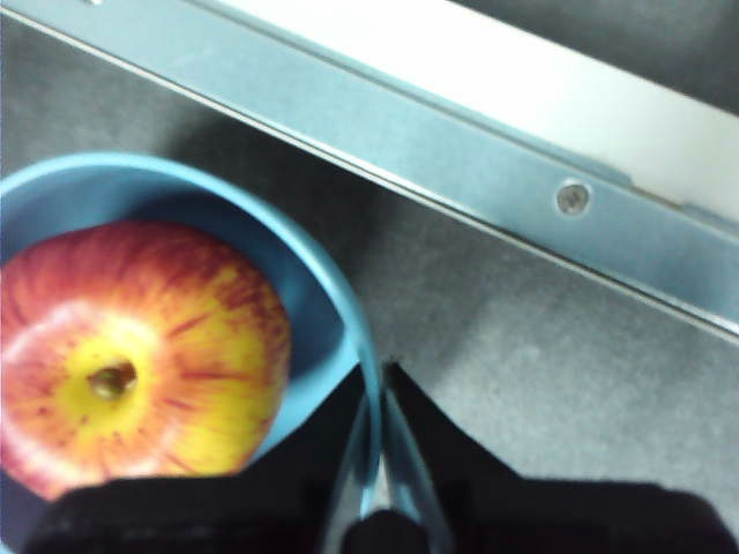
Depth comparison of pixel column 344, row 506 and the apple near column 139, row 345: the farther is the apple near column 139, row 345.
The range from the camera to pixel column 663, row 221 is 10.5 cm.
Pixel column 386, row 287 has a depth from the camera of 16.2 cm.
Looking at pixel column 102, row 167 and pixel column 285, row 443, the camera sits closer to pixel column 285, row 443.
